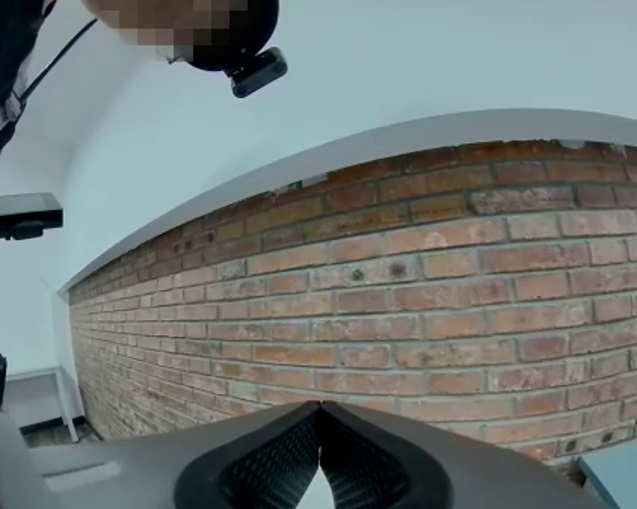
Can you tell me which is farther away, point <183, 425> or point <402, 262>?
point <183, 425>
Can you tell me which is farther away, point <135, 378> or point <203, 213>?
point <135, 378>
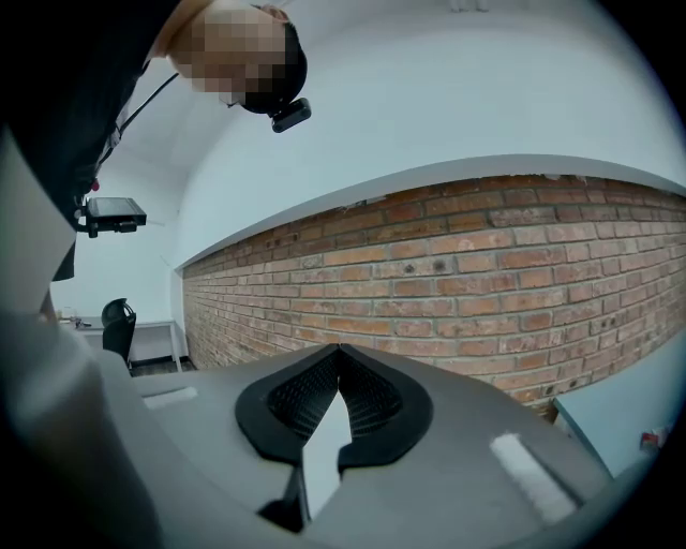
Can you tell me which is farther away, point <308, 261> or point <471, 217>?
point <308, 261>
Can you tell me which is farther away, point <351, 299> or point <244, 307>?
point <244, 307>
